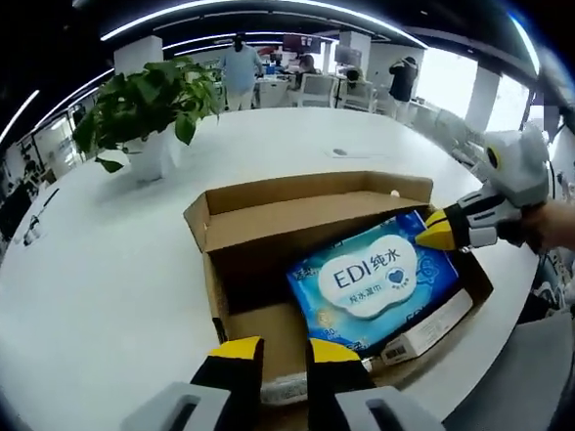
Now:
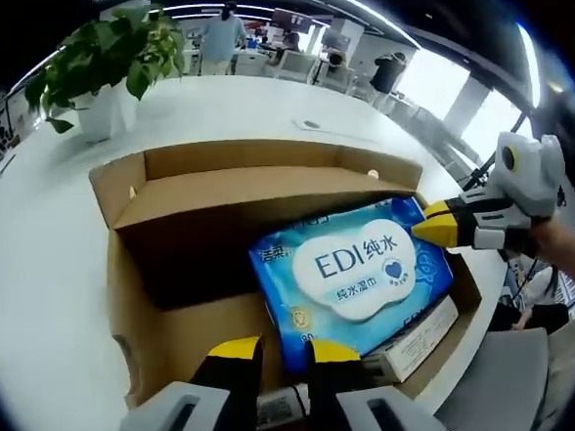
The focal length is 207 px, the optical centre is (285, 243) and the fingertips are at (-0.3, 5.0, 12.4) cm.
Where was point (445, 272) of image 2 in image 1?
[449, 272]
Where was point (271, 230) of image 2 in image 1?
[301, 257]
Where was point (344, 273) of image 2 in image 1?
[355, 283]
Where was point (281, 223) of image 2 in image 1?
[308, 250]
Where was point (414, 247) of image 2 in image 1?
[416, 255]
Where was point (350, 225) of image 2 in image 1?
[361, 245]
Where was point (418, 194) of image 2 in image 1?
[429, 206]
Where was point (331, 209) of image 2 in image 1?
[347, 233]
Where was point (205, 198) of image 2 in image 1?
[260, 229]
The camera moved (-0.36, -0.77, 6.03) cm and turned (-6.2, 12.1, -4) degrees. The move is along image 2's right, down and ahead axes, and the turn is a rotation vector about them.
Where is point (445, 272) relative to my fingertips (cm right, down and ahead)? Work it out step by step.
In image 1: (449, 272)
Lens distortion: too large to triangulate
Depth ≈ 15.1 cm
Right of the camera ≈ 15.2 cm
Down from the camera ≈ 2.7 cm
Offset = (right, down, depth) − fingertips = (15.2, 2.7, 15.1) − (-0.3, 5.0, 12.4) = (15.5, -2.3, 2.7) cm
Between the fingers? no
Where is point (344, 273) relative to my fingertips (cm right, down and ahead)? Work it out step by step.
In image 1: (355, 283)
Lens distortion: too large to triangulate
Depth ≈ 14.4 cm
Right of the camera ≈ 4.3 cm
Down from the camera ≈ 2.1 cm
Offset = (right, down, depth) − fingertips = (4.3, 2.1, 14.4) − (-0.3, 5.0, 12.4) = (4.6, -2.9, 2.0) cm
Between the fingers? no
